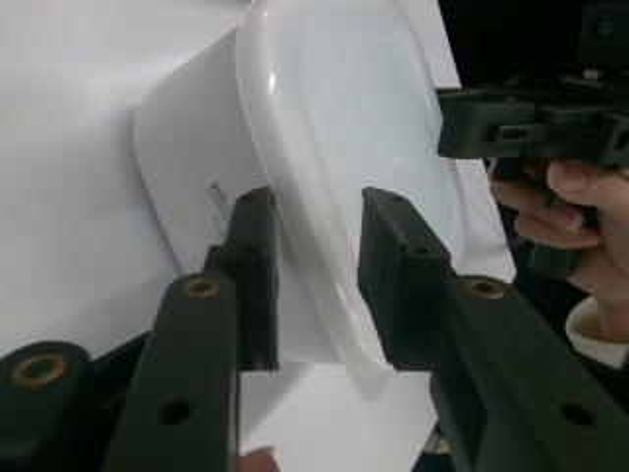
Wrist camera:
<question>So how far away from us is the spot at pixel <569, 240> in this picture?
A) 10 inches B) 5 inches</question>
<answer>A</answer>
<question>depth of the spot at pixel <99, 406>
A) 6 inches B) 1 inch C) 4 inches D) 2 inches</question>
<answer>D</answer>
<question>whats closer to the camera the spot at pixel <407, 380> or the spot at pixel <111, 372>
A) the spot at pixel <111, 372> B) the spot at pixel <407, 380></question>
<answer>A</answer>
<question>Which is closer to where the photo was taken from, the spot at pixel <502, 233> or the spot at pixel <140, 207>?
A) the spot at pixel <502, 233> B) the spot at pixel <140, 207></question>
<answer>B</answer>
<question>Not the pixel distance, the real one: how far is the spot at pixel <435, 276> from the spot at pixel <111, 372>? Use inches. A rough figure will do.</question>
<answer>2 inches.</answer>
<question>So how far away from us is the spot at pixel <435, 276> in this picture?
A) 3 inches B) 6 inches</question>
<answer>A</answer>
